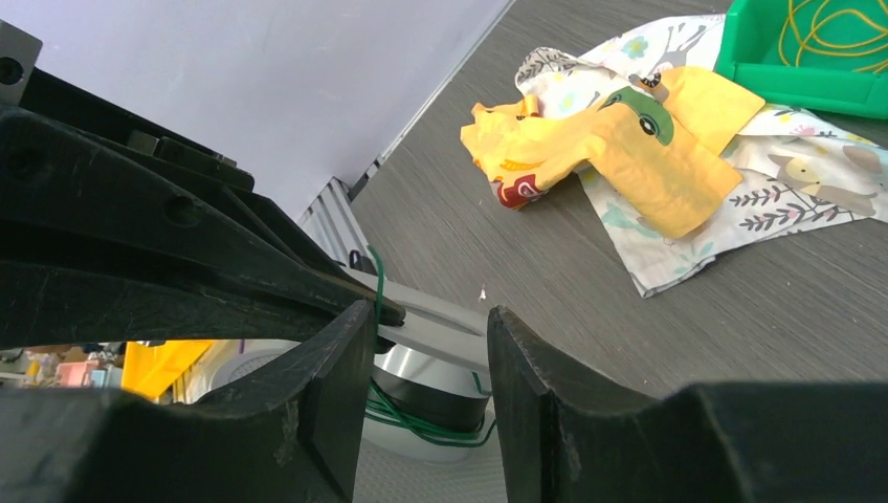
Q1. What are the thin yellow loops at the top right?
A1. They look like yellow cords or rubber bands.

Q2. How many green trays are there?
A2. Just one.

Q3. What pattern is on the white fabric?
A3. It has printed leaves, flowers and animals.

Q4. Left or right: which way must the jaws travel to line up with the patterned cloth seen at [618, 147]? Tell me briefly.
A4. Right.

